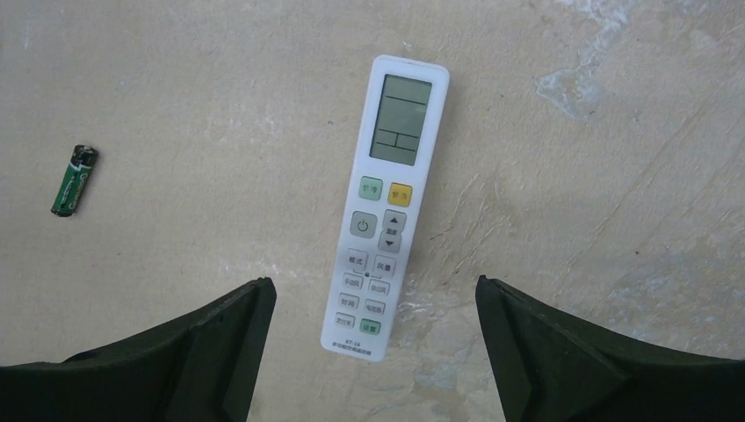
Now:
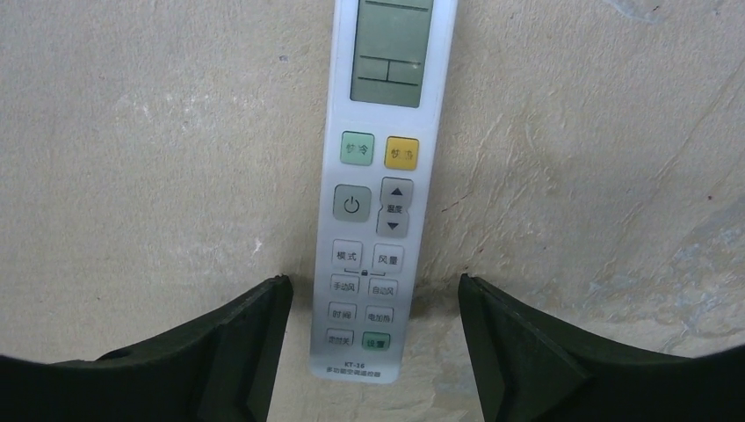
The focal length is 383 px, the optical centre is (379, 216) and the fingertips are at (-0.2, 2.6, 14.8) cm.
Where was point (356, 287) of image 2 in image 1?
[360, 284]
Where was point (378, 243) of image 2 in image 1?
[378, 255]
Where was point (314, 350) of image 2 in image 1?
[325, 327]
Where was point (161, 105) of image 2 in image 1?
[246, 145]
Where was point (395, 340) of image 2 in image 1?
[384, 328]
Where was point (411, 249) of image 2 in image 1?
[401, 261]
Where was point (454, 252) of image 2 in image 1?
[437, 271]
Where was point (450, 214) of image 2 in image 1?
[435, 242]
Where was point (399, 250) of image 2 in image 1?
[392, 261]
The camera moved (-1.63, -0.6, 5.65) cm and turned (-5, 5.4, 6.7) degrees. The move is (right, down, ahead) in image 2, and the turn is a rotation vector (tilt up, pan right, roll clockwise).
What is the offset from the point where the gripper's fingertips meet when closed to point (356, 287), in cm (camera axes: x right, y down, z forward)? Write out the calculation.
Match in image 1: (360, 284)
Lens distortion: small
With the camera's turn undone = (360, 284) rotated by (5, -5.4, -6.7) degrees = (330, 254)
Disparity in y = 254 − 287 = -33 px
Pixels from centre = 254 − 216 = 38 px
Depth = (focal length × move down − pixels from centre × move ahead) ÷ disparity = (383 × (-0.6) − 38 × 5.65) ÷ (-33) = (-229.8 − 214.7) ÷ (-33) = -444.5 ÷ (-33) = 13.5 cm
Right of the camera = (x − centre x) × depth ÷ focal length = (356 − 379) × 13.5 ÷ 383 = -0.8 cm
Down from the camera = (y − centre y) × depth ÷ focal length = (287 − 216) × 13.5 ÷ 383 = 2.5 cm
From the fingertips = (right, down, depth) − fingertips = (-0.8, 2.5, 13.5) − (-0.2, 2.6, 14.8) = (-0.6, -0.1, -1.3) cm
Between the fingers? maybe
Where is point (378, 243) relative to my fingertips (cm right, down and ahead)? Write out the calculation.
Match in image 1: (378, 255)
Lens distortion: small
With the camera's turn undone = (378, 255) rotated by (5, -5.4, -6.7) degrees = (345, 224)
Disparity in x = 345 − 378 = -33 px
Pixels from centre = 345 − 379 = -34 px
Depth = (focal length × move right − pixels from centre × move ahead) ÷ disparity = (383 × (-1.63) − (-34) × 5.65) ÷ (-33) = (-624.29 − (-192.1)) ÷ (-33) = -432.19 ÷ (-33) = 13.1 cm
Right of the camera = (x − centre x) × depth ÷ focal length = (378 − 379) × 13.1 ÷ 383 = 0.0 cm
Down from the camera = (y − centre y) × depth ÷ focal length = (243 − 216) × 13.1 ÷ 383 = 0.9 cm
From the fingertips = (right, down, depth) − fingertips = (0.0, 0.9, 13.1) − (-0.2, 2.6, 14.8) = (0.2, -1.7, -1.7) cm
Between the fingers? no
